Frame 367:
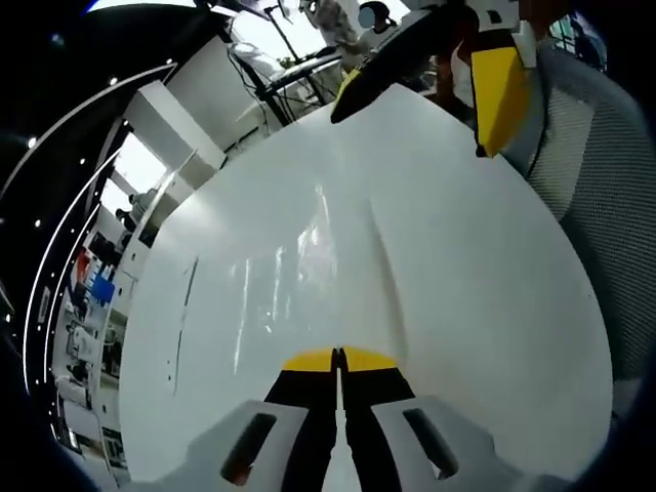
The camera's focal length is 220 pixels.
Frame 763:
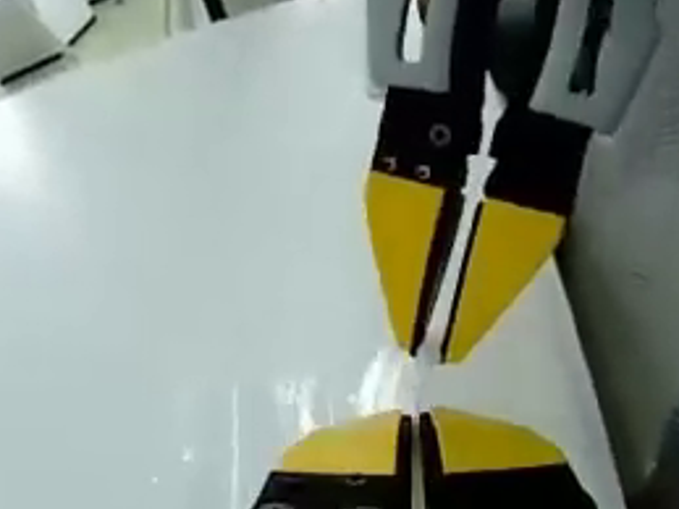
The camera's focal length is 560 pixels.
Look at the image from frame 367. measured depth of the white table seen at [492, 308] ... 14 centimetres
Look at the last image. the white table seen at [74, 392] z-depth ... 32 centimetres
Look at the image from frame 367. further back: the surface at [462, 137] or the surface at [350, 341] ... The surface at [462, 137]
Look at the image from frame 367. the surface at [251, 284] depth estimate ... 29 centimetres
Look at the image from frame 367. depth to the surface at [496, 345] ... 12 centimetres
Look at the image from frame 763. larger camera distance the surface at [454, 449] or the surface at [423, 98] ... The surface at [423, 98]
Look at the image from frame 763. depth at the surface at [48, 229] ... 44 centimetres
